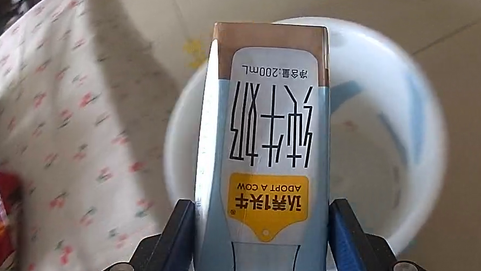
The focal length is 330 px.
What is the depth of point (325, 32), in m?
0.142
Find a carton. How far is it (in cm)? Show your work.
Pixel: (266, 110)
Opposite edges: (197, 172), (328, 181)
Size in pixels = √((328 - 197)² + (181 - 172)²) = 131 px
True size ≈ 4.7 cm
Distance = focal length · true size / size in pixels = 330 · 4.7 / 131 = 11.8 cm
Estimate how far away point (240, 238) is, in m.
0.108
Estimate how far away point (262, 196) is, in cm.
11.3
